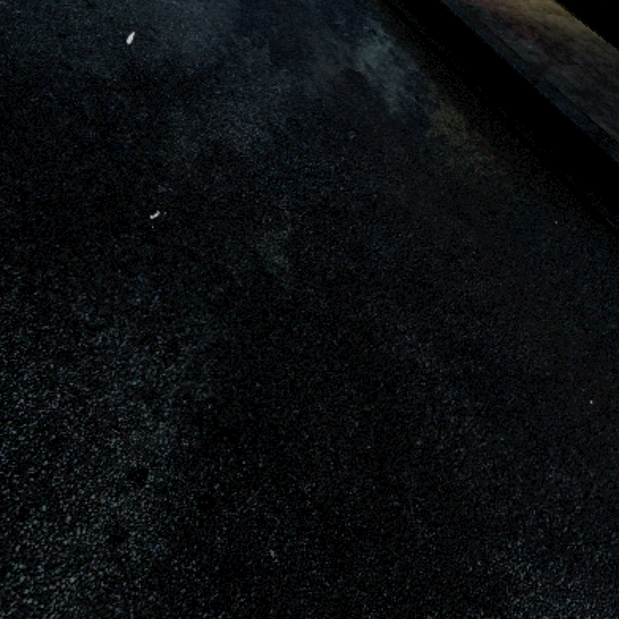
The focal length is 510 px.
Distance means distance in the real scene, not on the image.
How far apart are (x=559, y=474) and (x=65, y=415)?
2.11 meters

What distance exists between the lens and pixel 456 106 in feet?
13.9

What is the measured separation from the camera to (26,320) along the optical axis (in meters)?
2.10

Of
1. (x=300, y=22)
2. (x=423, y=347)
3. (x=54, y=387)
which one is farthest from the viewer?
(x=300, y=22)

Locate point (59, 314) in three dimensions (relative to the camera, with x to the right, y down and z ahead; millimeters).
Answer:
(-991, -3, 2152)

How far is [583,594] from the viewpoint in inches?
83.5

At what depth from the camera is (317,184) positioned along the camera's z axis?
3068 mm

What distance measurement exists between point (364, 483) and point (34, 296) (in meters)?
1.52

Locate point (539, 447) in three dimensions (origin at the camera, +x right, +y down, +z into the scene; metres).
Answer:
(1.10, 0.64, 2.45)

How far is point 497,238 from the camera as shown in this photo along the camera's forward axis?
329cm

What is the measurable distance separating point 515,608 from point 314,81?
11.3 feet

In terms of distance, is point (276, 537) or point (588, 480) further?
point (588, 480)

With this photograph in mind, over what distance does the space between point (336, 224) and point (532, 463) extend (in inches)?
62.1

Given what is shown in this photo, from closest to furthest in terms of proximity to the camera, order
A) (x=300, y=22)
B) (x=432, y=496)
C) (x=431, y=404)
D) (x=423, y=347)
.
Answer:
(x=432, y=496)
(x=431, y=404)
(x=423, y=347)
(x=300, y=22)

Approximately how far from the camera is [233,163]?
2951mm

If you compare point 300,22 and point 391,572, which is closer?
point 391,572

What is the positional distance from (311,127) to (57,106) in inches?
60.4

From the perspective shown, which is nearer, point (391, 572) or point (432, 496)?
point (391, 572)

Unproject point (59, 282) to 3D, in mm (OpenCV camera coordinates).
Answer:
(-1036, -134, 2226)

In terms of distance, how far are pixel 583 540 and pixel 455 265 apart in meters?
1.50

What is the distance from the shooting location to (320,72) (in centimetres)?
388

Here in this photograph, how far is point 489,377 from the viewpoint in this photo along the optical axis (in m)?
2.60

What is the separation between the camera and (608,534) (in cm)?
230
